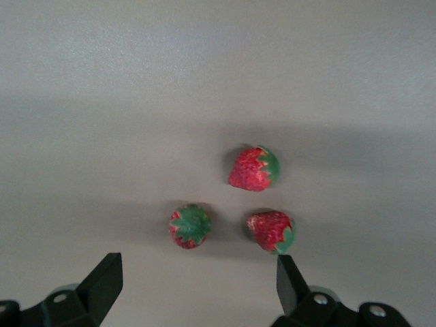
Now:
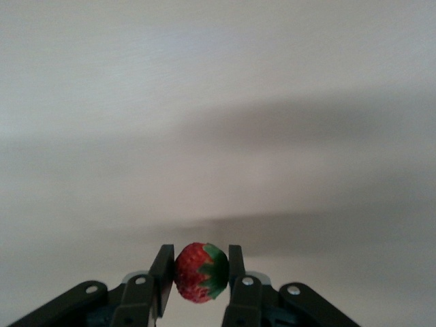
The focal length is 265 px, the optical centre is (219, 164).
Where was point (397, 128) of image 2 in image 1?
[65, 141]
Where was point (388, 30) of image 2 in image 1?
[51, 60]
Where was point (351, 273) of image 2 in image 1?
[41, 255]
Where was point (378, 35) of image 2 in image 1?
[44, 63]
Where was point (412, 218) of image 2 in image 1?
[83, 217]
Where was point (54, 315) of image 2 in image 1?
on the gripper
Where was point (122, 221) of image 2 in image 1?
out of view
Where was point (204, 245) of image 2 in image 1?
moved
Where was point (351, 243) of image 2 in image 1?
[38, 230]
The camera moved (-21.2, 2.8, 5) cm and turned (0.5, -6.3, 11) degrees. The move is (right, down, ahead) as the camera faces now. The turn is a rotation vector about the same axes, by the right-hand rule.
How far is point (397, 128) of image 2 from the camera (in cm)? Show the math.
Match in image 1: (65, 141)
Lens distortion: small
Without the rotation = (65, 141) rotated by (-0.5, 6.3, -11) degrees = (100, 170)
Shift in x = 100 − 397 = -297 px
Pixels from centre = 100 − 219 = -119 px
Depth = (focal length × move right − pixels from centre × move ahead) ÷ shift = (265 × (-21.2) − (-119) × 5) ÷ (-297) = (-5618 − (-595)) ÷ (-297) = -5023 ÷ (-297) = 16.9 cm
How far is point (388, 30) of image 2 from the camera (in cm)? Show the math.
Match in image 1: (51, 60)
Lens distortion: small
Without the rotation = (51, 60) rotated by (-0.5, 6.3, -11) degrees = (75, 98)
Shift in x = 75 − 388 = -313 px
Pixels from centre = 75 − 219 = -144 px
Depth = (focal length × move right − pixels from centre × move ahead) ÷ shift = (265 × (-21.2) − (-144) × 5) ÷ (-313) = (-5618 − (-720)) ÷ (-313) = -4898 ÷ (-313) = 15.6 cm
